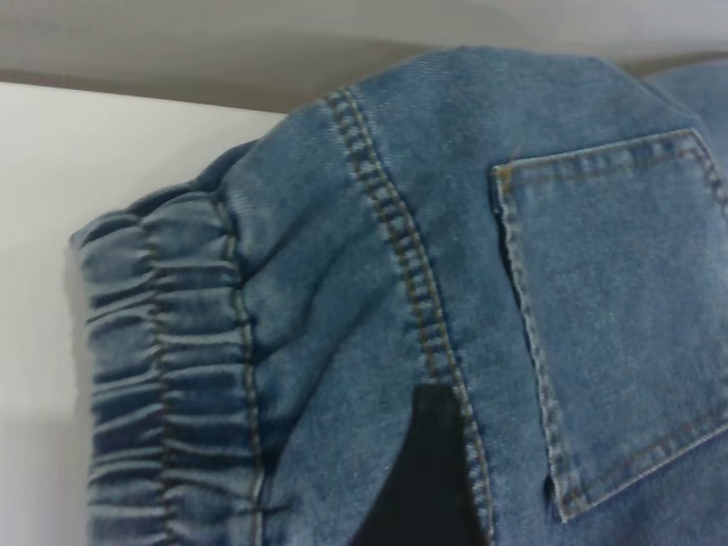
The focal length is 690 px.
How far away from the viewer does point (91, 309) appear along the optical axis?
207mm

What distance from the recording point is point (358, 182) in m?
0.225

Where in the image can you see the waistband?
[171, 387]

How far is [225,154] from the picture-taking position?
0.237m

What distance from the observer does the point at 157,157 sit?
235 millimetres

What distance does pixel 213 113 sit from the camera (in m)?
0.249

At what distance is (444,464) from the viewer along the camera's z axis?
0.318 ft

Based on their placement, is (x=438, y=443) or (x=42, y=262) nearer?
(x=438, y=443)

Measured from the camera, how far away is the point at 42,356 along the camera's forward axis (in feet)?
0.660

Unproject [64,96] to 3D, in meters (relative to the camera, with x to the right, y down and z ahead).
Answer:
(-0.101, -0.061, 0.231)

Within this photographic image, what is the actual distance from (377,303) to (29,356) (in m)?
0.101

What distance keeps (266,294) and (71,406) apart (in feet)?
0.208

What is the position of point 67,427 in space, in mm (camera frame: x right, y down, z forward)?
(-85, 41, 197)

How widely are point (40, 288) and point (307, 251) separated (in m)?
0.079

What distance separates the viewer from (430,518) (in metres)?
0.084

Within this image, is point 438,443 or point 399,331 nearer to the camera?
point 438,443

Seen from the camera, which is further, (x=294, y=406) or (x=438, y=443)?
(x=294, y=406)

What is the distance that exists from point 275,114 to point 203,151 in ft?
0.110
